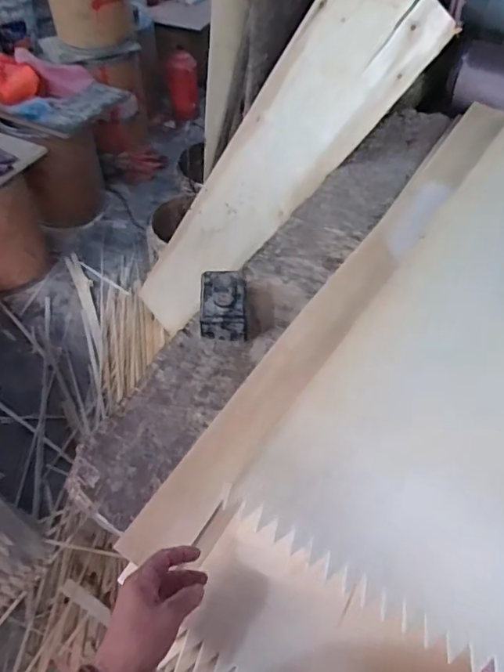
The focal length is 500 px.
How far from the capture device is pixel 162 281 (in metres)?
1.664

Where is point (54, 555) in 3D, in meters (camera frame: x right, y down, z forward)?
(-0.517, 0.574, 1.308)

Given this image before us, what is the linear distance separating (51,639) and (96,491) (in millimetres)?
843

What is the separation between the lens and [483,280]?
79.4 centimetres

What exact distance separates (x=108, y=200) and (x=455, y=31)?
1760 millimetres

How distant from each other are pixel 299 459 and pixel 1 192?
68.31 inches

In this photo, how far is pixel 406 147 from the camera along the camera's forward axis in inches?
46.05

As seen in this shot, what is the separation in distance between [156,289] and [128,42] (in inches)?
57.67

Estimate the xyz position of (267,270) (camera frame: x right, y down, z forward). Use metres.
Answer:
(0.028, -0.118, 0.905)

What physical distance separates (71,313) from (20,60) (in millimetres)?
1035

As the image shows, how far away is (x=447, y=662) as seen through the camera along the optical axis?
42.9cm

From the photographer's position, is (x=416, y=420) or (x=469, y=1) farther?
(x=469, y=1)

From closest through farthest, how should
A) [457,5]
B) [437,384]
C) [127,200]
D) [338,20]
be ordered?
[437,384]
[338,20]
[457,5]
[127,200]

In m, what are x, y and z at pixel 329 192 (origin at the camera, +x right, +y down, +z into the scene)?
(0.167, -0.307, 1.071)

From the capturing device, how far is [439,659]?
17.05 inches

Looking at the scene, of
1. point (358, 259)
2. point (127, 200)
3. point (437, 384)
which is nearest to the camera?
point (437, 384)

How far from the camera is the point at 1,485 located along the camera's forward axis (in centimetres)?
143.6

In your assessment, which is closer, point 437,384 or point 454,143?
point 437,384

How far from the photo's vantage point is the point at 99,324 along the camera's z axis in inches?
73.18

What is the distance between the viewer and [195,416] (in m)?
0.720

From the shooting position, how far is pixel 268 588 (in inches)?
20.93

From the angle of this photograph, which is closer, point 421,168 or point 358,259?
point 358,259

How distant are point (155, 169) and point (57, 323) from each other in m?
0.986
